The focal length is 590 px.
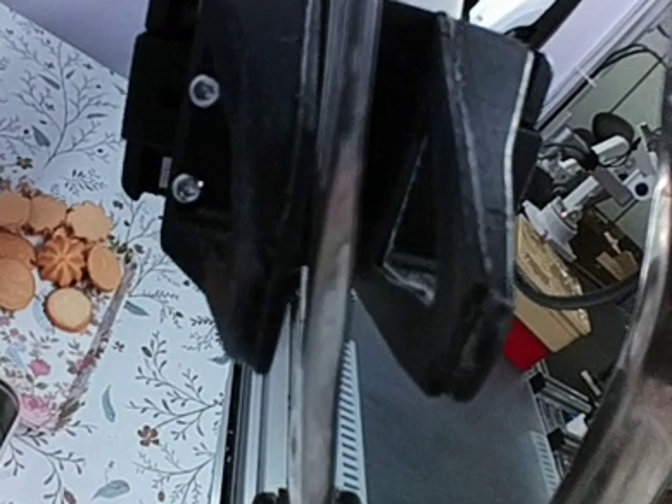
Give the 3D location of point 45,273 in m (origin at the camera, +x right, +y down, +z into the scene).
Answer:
(-0.233, 0.020, 0.435)

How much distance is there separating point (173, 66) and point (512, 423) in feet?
2.496

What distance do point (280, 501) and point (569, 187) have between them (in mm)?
1501

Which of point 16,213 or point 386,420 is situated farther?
point 386,420

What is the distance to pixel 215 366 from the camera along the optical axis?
510 millimetres

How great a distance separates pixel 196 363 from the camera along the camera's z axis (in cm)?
49.7

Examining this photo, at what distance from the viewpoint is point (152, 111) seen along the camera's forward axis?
5.39 inches

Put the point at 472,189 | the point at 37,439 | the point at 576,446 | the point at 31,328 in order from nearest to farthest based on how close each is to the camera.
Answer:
the point at 472,189 → the point at 37,439 → the point at 31,328 → the point at 576,446

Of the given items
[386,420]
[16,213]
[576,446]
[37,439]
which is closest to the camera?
[37,439]

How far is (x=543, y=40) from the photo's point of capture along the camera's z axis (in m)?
0.556

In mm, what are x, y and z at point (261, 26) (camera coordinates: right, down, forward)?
(-13, -39, 96)

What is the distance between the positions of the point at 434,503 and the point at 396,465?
59 millimetres

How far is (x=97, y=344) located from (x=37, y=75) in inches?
14.46

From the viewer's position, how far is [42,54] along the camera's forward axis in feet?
2.097

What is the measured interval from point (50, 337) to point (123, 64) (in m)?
0.485

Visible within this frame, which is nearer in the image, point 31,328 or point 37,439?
point 37,439

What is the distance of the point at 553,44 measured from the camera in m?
0.767

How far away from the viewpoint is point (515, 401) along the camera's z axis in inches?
32.71

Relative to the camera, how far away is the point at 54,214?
0.467m

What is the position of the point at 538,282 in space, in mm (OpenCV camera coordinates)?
(298, 46, 835)

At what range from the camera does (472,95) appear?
96 mm

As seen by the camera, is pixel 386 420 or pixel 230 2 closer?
pixel 230 2

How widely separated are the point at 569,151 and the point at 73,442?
30.99 inches
